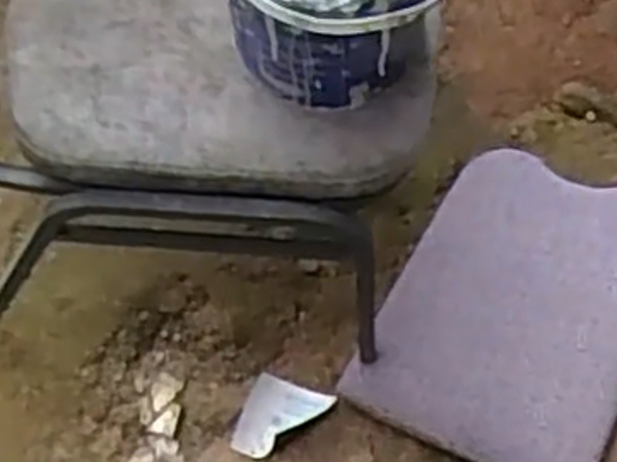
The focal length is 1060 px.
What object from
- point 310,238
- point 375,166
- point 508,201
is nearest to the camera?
point 375,166

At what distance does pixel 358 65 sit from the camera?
879 millimetres

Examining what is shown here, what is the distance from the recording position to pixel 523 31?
4.734 ft

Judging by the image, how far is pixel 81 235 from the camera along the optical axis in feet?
3.380

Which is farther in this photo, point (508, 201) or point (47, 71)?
point (508, 201)

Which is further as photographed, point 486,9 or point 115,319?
point 486,9

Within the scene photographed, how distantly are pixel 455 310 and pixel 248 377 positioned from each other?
0.889 ft

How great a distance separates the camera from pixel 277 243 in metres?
1.039

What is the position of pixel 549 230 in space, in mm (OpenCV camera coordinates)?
(293, -1, 1274)

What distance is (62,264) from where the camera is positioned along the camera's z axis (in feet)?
4.310

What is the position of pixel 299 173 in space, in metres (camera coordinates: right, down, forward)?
(-0.007, -0.050, 0.926)

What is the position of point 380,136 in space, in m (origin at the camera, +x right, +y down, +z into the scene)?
(0.062, -0.082, 0.917)

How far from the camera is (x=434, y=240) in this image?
1293mm

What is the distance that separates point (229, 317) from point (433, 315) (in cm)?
25.5

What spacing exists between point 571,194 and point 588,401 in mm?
265

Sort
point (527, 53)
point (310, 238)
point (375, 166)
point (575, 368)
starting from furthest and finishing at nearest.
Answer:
point (527, 53), point (575, 368), point (310, 238), point (375, 166)

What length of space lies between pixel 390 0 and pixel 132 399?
0.696m

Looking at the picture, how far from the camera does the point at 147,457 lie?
1.293m

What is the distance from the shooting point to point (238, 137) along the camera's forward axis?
3.031 ft

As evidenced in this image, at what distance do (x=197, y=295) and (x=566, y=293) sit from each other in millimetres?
452

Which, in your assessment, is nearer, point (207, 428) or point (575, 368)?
point (575, 368)

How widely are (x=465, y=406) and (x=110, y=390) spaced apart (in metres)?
0.430

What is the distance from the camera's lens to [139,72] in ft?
3.133
